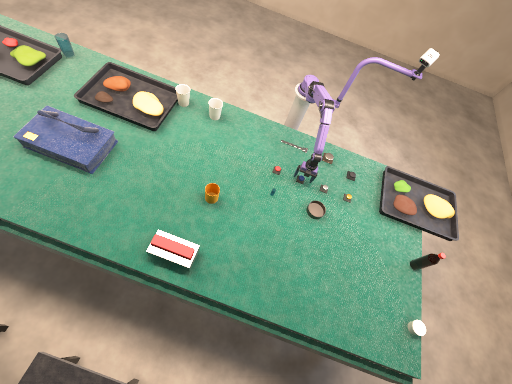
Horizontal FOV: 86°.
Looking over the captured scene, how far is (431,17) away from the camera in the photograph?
3.516 meters

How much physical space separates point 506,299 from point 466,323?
55.9 centimetres

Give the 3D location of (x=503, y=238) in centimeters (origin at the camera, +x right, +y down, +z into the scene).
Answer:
(258.8, 48.6, 285.7)

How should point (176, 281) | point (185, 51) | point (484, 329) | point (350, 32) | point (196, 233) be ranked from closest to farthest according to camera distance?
point (176, 281), point (196, 233), point (484, 329), point (185, 51), point (350, 32)

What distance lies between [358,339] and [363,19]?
4062 mm

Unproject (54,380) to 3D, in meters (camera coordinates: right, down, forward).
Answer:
(-0.962, 0.900, 1.304)

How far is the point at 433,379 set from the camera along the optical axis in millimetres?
2080

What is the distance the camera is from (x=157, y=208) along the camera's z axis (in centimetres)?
147.6

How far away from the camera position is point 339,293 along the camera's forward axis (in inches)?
56.97

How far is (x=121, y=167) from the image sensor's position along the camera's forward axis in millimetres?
1548

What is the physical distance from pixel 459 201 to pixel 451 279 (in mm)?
944

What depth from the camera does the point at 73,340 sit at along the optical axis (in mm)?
1775

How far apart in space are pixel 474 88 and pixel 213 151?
14.451 ft

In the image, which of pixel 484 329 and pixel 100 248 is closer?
pixel 100 248

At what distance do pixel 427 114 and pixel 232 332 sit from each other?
3556 millimetres

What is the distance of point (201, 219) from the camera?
58.81 inches

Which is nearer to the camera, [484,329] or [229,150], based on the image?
[229,150]

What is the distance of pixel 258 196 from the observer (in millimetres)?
1628

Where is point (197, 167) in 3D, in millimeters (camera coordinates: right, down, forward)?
(-352, -147, 1642)

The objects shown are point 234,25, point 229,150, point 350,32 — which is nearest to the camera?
point 229,150

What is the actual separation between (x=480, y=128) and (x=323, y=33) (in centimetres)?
253.2

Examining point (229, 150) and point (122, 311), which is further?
point (122, 311)

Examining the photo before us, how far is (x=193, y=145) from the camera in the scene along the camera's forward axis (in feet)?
5.613
